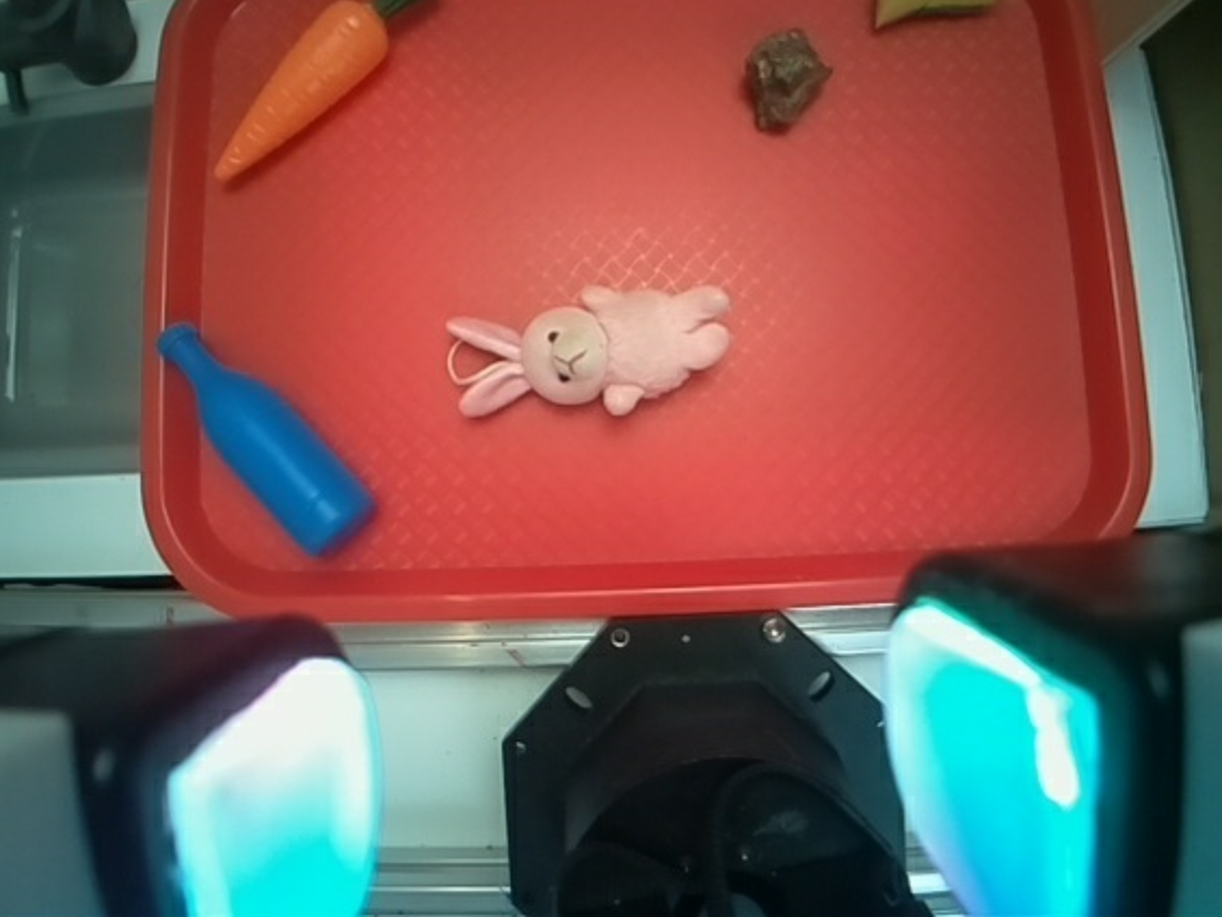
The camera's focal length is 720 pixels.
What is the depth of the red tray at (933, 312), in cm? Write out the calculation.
Physical span ~ 41.8 cm
Edge pixels: (146, 277), (1125, 241)
Span in pixels = sqrt((1125 - 146)**2 + (277 - 241)**2) = 980 px
Depth = focal length * physical span / span in pixels = 720 * 41.8 / 980 = 30.7 cm
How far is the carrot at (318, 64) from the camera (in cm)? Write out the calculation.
Physical span ~ 2.8 cm
Edge pixels: (297, 43), (348, 94)
Span in pixels = sqrt((348 - 297)**2 + (94 - 43)**2) = 72 px
Depth = focal length * physical span / span in pixels = 720 * 2.8 / 72 = 28.0 cm
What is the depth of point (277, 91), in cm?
29.1
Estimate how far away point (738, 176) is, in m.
0.310
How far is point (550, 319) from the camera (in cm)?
27.5
